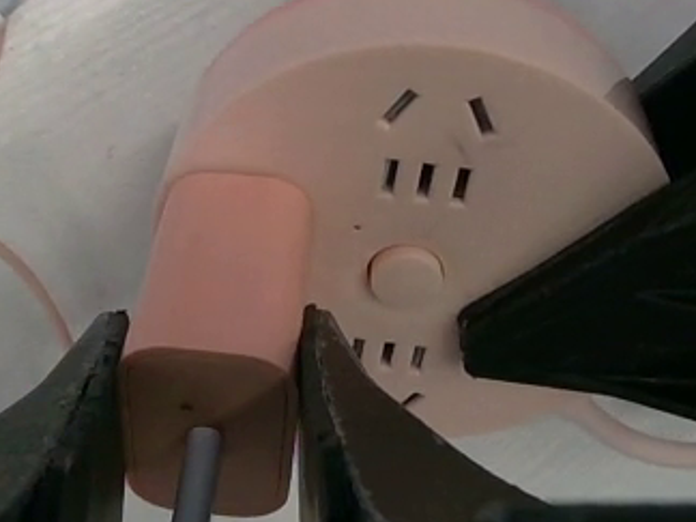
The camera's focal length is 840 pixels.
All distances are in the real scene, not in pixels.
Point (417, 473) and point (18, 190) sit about 0.163 m from each other.
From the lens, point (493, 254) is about 0.155 m away.
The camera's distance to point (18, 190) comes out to 0.212 m.
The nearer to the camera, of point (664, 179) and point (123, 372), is point (123, 372).
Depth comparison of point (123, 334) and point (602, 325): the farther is point (602, 325).
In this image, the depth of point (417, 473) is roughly 0.083 m.
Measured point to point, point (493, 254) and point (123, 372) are 0.070 m apart.
